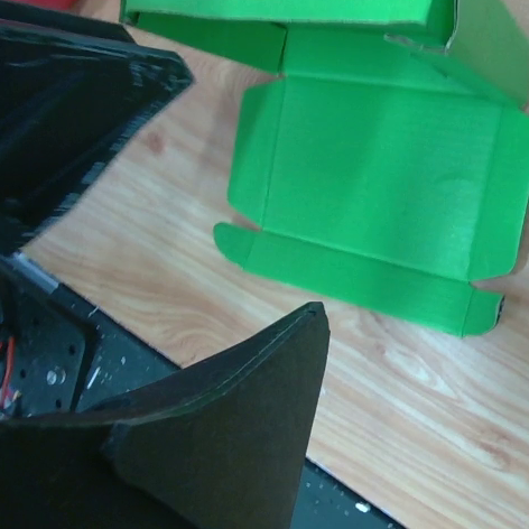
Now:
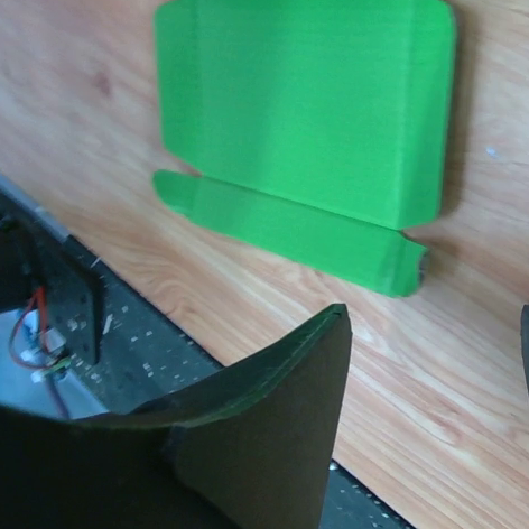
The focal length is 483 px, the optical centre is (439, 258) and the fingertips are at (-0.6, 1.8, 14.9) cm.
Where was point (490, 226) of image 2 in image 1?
out of view
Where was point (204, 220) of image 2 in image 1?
[258, 269]
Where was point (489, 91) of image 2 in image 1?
out of view
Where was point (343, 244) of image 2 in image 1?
[415, 293]
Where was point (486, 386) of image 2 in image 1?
out of view
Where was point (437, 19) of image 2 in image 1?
[525, 126]
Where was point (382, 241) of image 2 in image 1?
[452, 290]
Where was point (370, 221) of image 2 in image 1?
[439, 274]
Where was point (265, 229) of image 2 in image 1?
[326, 278]
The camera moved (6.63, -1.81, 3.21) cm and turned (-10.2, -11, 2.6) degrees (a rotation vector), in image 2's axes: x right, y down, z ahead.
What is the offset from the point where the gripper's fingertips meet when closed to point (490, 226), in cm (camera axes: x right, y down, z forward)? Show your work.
Match in image 1: out of view, so can't triangulate
Depth ≈ 15.2 cm
Right of the camera = (x − centre x) × depth ÷ focal length = (490 − 439) × 15.2 ÷ 483 = 1.6 cm
Down from the camera = (y − centre y) × depth ÷ focal length = (226 − 258) × 15.2 ÷ 483 = -1.0 cm
Offset = (right, down, depth) − fingertips = (1.6, -1.0, 15.2) − (-0.6, 1.8, 14.9) = (2.2, -2.8, 0.3) cm
If I closed now, would that point be between the fingertips? no
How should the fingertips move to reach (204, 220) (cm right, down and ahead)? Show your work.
Match in image 1: (258, 269)
Lens distortion: small
Without the rotation = (258, 269) rotated by (10.2, 11, -2.6) degrees = (355, 190)
Parallax in x = 355 − 204 = 151 px
Pixels from centre = 355 − 439 = -84 px
Depth = (focal length × move right − pixels from centre × move ahead) ÷ parallax = (483 × 6.63 − (-84) × 3.21) ÷ 151 = (3202.29 − (-269.64)) ÷ 151 = 3471.93 ÷ 151 = 23.0 cm
Right of the camera = (x − centre x) × depth ÷ focal length = (204 − 439) × 23.0 ÷ 483 = -11.2 cm
Down from the camera = (y − centre y) × depth ÷ focal length = (220 − 258) × 23.0 ÷ 483 = -1.8 cm
Offset = (right, down, depth) − fingertips = (-11.2, -1.8, 23.0) − (-0.6, 1.8, 14.9) = (-10.6, -3.6, 8.1) cm
If I closed now, would that point be between the fingertips? no
